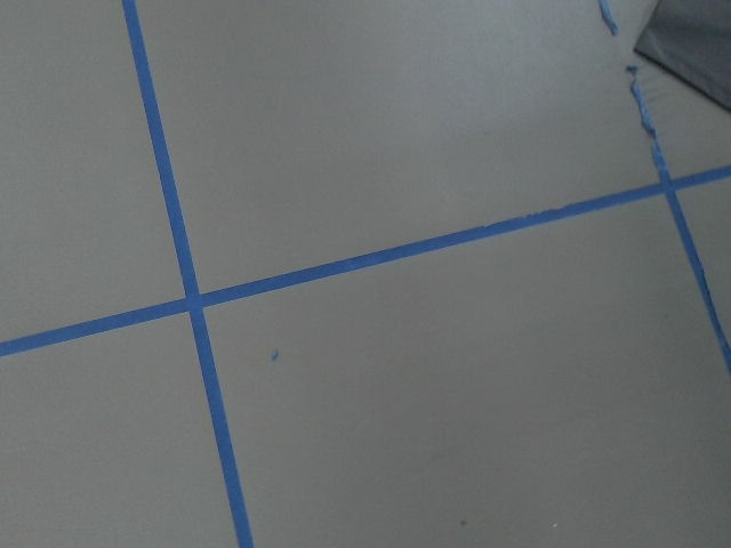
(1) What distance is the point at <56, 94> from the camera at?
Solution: approximately 40.8 centimetres
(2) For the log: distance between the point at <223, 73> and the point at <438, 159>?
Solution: approximately 18.6 centimetres
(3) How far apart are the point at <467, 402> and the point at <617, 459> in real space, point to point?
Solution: approximately 12.7 centimetres
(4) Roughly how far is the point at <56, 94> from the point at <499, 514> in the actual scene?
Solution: approximately 46.5 centimetres
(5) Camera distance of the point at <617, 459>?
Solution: approximately 41.3 centimetres
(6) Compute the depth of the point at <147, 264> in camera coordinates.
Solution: approximately 39.5 centimetres
